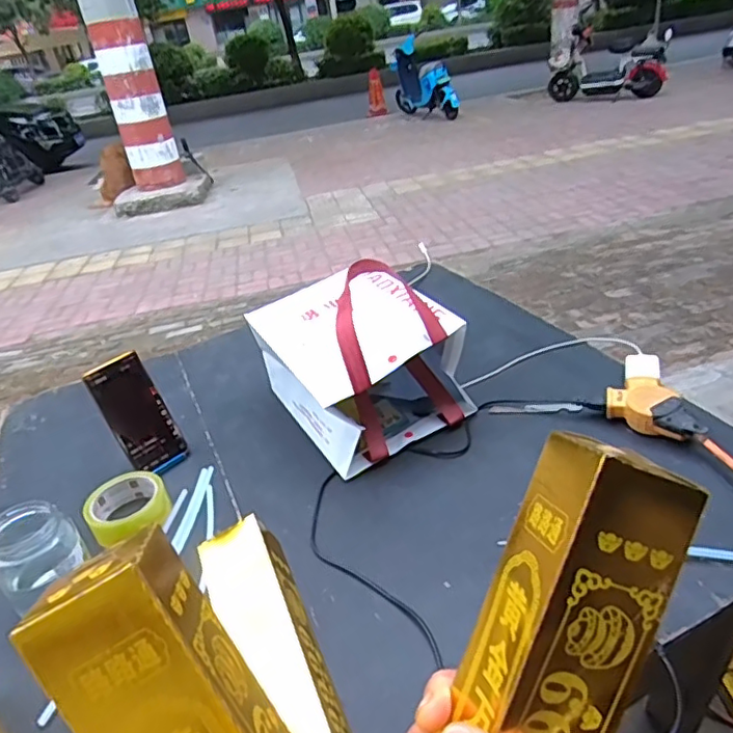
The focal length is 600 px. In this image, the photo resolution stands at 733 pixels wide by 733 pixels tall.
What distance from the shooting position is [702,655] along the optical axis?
0.873m

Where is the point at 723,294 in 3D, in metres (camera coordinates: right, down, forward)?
(1.227, -0.248, 2.066)

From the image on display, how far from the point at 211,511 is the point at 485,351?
464mm

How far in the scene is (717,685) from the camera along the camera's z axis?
0.872 metres

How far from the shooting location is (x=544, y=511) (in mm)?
230

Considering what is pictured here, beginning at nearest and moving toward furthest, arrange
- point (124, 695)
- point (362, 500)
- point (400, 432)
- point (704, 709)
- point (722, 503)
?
1. point (124, 695)
2. point (722, 503)
3. point (362, 500)
4. point (400, 432)
5. point (704, 709)

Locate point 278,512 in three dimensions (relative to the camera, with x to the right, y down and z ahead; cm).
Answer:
(-10.3, 17.1, 70.5)

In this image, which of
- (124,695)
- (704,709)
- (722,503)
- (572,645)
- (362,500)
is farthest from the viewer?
(704,709)

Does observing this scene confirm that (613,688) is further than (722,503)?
No

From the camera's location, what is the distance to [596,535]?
0.209m

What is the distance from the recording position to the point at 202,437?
855 mm

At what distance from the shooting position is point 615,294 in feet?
7.472

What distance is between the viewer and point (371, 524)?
66.5 centimetres

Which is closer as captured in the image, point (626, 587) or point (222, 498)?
point (626, 587)

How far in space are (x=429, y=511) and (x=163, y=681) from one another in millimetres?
495

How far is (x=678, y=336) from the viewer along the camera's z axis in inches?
72.62

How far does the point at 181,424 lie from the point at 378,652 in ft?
1.588

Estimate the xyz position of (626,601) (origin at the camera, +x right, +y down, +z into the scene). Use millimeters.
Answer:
(91, 83, 211)

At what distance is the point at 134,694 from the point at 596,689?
0.159 m

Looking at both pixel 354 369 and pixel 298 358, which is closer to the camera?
pixel 354 369

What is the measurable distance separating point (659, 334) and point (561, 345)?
120.6 centimetres

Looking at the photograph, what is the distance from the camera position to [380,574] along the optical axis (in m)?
0.607

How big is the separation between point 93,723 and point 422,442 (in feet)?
1.926
